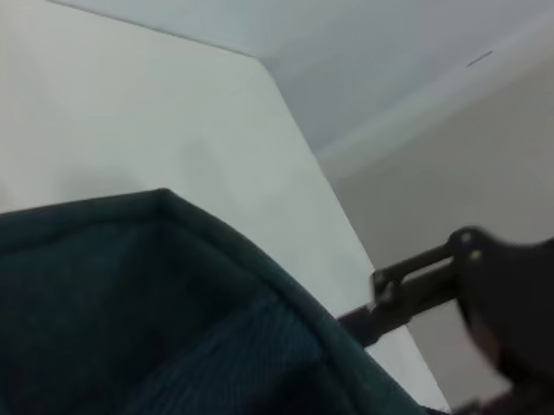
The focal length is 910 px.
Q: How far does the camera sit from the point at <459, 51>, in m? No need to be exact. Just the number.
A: 1.23
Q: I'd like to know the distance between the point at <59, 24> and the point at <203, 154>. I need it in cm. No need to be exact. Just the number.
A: 16
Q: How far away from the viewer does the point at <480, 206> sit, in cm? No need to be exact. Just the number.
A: 159
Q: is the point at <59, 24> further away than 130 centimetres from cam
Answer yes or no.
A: no
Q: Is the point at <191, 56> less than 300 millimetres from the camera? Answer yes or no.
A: no
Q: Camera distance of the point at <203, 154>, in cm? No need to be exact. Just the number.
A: 70
